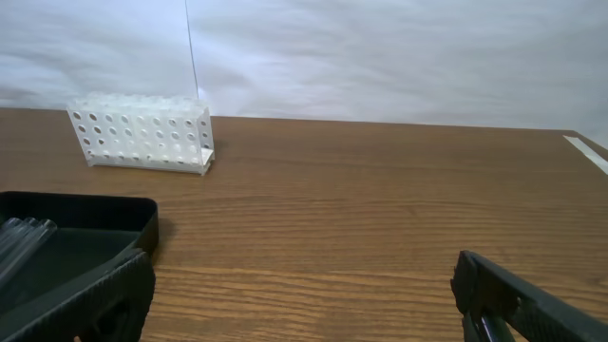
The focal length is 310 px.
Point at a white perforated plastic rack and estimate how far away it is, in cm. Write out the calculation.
Pixel: (140, 131)
Opposite edges: (74, 126), (212, 137)
Size in the image = sqrt((212 - 74)^2 + (137 - 126)^2) = 138 px
Real size ≈ 19.0 cm
Distance from the camera = focal length * real size / size in the image = 310 * 19.0 / 138 = 42.7 cm
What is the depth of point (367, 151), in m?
0.527
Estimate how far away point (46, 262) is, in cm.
30.1
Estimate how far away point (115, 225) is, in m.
0.340
